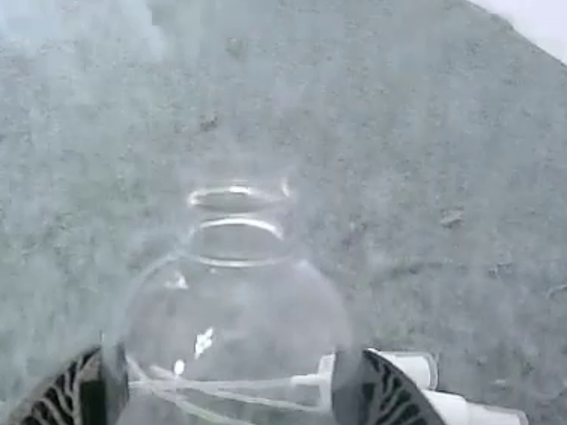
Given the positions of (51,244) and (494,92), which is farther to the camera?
(494,92)

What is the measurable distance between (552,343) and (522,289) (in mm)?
28

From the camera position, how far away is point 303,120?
0.36m

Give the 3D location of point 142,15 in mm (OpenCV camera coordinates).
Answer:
(-81, -113, 391)

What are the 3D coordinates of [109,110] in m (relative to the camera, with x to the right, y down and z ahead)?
(-0.088, -0.052, 0.342)

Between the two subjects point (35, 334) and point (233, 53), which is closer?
point (35, 334)

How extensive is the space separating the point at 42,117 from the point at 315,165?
136 mm

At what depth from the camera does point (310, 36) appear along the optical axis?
40.6 centimetres

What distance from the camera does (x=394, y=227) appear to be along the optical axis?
0.32m

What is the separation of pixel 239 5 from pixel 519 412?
276 mm

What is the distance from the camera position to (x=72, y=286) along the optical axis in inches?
10.98

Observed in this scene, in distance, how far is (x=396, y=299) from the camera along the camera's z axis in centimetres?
29.7

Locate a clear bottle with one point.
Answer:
[230,367]

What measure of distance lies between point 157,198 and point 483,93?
0.678 feet

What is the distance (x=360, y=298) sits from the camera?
0.969 ft

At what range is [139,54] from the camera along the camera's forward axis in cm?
37.0

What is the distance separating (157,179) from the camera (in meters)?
0.32
